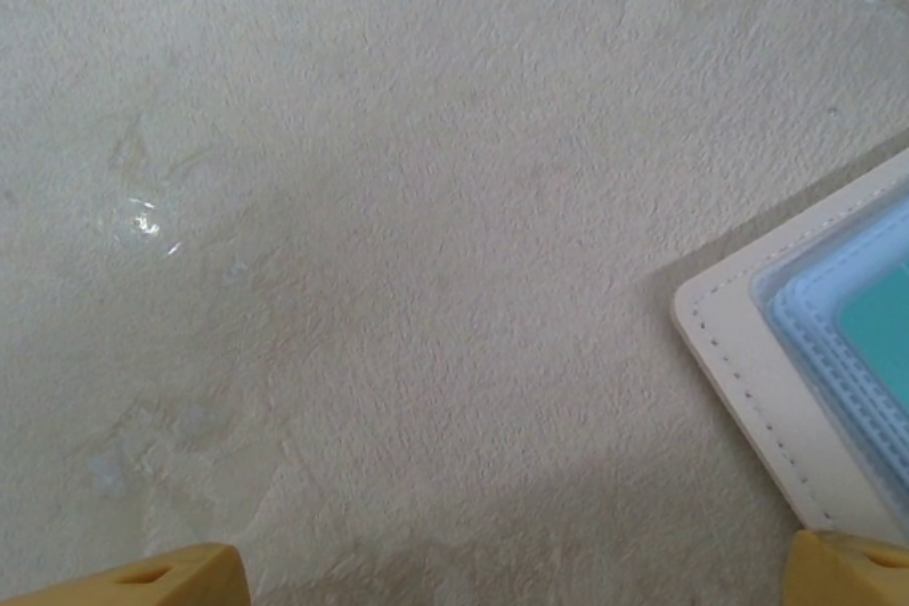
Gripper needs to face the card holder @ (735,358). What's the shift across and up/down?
0.036 meters to the right and 0.025 meters up
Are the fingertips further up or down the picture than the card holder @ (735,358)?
down
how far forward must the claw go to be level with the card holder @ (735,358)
0.019 meters
